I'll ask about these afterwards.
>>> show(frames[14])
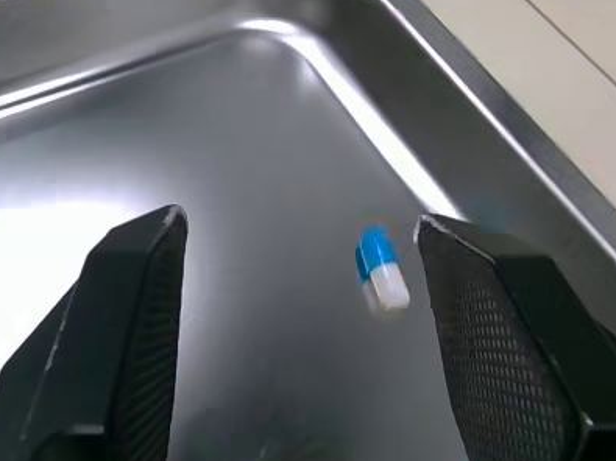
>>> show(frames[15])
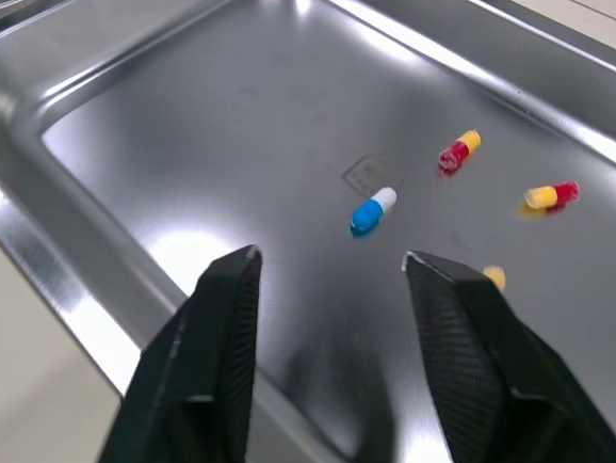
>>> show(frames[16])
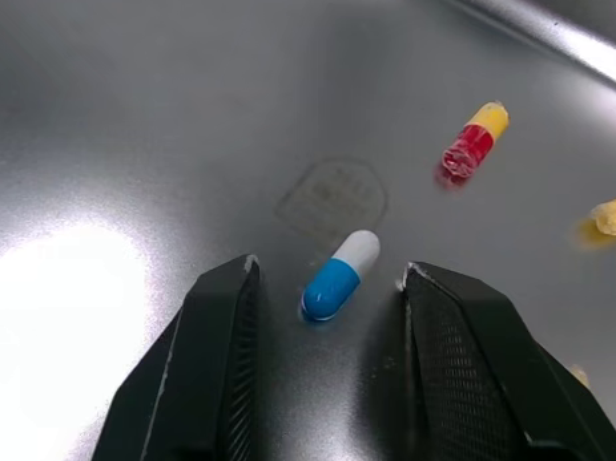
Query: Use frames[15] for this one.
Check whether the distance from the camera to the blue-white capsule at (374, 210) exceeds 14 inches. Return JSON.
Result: {"result": false}
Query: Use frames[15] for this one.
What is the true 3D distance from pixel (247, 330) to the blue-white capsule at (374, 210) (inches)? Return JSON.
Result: {"result_in": 3.2}
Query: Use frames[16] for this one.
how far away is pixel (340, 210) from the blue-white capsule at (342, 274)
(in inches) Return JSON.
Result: {"result_in": 0.7}
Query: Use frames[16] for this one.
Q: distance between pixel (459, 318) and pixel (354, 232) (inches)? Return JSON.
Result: {"result_in": 1.6}
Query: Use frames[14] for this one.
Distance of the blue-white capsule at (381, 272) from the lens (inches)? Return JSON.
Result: {"result_in": 6.2}
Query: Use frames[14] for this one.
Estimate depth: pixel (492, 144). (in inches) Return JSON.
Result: {"result_in": 6.3}
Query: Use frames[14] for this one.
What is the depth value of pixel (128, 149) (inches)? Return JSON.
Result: {"result_in": 6.4}
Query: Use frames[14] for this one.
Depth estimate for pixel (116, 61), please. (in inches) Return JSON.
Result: {"result_in": 6.8}
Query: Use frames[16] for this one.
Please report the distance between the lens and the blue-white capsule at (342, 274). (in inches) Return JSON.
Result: {"result_in": 4.0}
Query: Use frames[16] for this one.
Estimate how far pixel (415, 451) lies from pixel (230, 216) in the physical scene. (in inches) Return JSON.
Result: {"result_in": 2.3}
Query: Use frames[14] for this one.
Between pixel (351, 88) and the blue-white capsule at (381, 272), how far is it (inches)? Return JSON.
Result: {"result_in": 2.4}
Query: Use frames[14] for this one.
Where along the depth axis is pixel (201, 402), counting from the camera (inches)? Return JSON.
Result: {"result_in": 5.3}
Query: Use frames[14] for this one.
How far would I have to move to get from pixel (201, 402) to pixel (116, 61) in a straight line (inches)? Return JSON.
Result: {"result_in": 4.0}
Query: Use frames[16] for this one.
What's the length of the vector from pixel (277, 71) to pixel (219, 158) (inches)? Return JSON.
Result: {"result_in": 1.2}
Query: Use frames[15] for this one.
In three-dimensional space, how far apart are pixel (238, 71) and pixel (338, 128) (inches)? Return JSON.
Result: {"result_in": 2.2}
